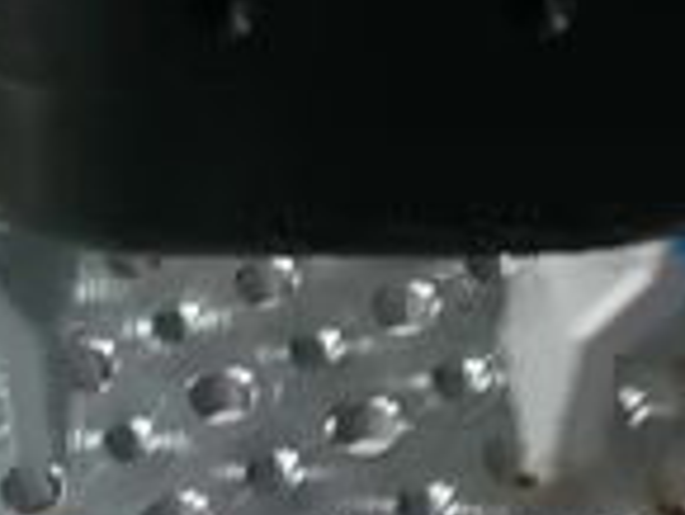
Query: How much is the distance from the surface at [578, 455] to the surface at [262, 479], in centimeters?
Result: 4.0 cm.
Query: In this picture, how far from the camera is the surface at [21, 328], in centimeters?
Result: 20.1 cm.
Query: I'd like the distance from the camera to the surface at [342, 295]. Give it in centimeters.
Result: 20.3 cm.
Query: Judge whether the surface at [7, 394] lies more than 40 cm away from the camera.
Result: No.
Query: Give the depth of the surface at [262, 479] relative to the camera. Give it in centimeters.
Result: 18.4 cm.
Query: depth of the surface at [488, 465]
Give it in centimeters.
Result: 18.5 cm.
